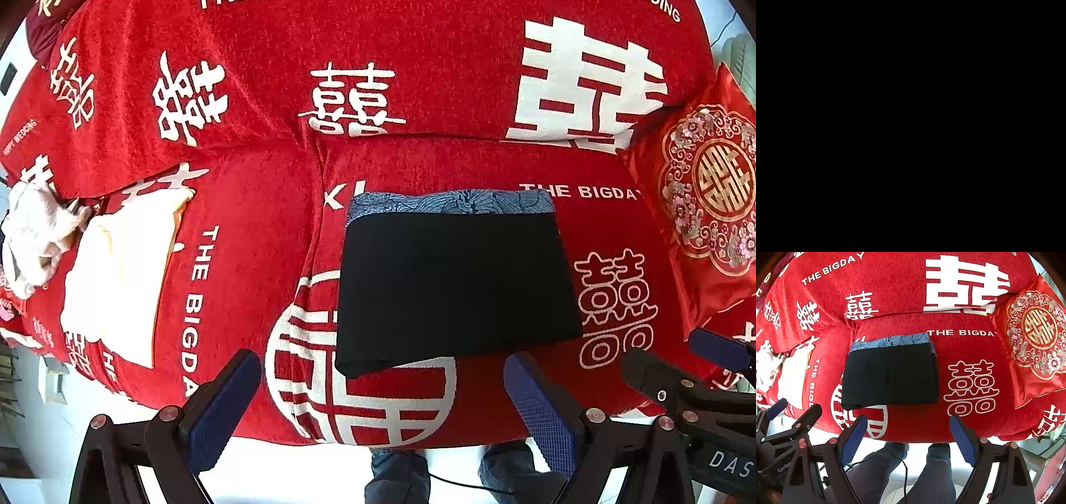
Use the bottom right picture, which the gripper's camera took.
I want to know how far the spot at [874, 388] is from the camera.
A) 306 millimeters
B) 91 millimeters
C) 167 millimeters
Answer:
A
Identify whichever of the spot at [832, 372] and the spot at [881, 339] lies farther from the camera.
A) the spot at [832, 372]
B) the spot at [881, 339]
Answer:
A
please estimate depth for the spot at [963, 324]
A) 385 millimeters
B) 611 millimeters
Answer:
A
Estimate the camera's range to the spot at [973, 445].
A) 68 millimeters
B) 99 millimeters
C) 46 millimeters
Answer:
A
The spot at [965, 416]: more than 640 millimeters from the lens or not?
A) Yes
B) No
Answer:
B
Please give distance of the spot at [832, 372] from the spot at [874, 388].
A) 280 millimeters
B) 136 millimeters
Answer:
A
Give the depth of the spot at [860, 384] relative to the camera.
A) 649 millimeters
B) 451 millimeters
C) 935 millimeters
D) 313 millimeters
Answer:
D
